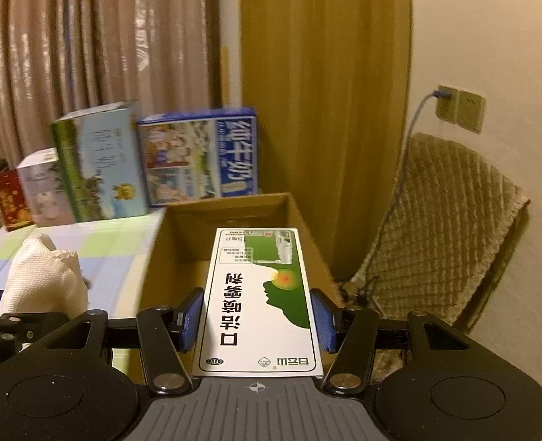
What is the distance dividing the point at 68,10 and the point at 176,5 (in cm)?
58.9

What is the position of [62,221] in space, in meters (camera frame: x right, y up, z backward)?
(-0.544, -0.002, -0.651)

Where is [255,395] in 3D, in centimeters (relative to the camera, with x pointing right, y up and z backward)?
(-0.3, -3.6, -5.4)

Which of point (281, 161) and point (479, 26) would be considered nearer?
point (479, 26)

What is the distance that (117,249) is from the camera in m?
0.584

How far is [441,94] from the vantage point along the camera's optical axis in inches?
24.77

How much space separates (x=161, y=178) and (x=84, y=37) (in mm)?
1138

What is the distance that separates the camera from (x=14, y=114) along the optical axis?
115.7 cm

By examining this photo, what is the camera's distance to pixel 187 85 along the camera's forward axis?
1415 millimetres

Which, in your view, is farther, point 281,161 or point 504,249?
point 281,161

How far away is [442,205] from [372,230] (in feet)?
1.307

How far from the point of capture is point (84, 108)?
1276 mm

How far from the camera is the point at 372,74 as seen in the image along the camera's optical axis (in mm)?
749

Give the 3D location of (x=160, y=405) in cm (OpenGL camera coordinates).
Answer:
(-2.1, -3.6, -4.8)

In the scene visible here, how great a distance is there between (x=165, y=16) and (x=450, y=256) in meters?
1.577

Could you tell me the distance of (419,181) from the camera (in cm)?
73.7

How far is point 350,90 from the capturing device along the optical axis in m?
0.763

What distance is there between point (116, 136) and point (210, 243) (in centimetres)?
32.9

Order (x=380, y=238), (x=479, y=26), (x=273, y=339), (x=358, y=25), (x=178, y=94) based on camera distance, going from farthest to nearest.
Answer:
(x=178, y=94) > (x=380, y=238) > (x=358, y=25) > (x=479, y=26) > (x=273, y=339)

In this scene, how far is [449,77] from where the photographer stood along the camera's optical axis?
611 mm

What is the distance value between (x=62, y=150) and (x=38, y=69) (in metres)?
1.153

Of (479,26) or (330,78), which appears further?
(330,78)

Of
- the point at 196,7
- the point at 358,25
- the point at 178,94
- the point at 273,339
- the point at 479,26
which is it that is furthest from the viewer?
the point at 178,94
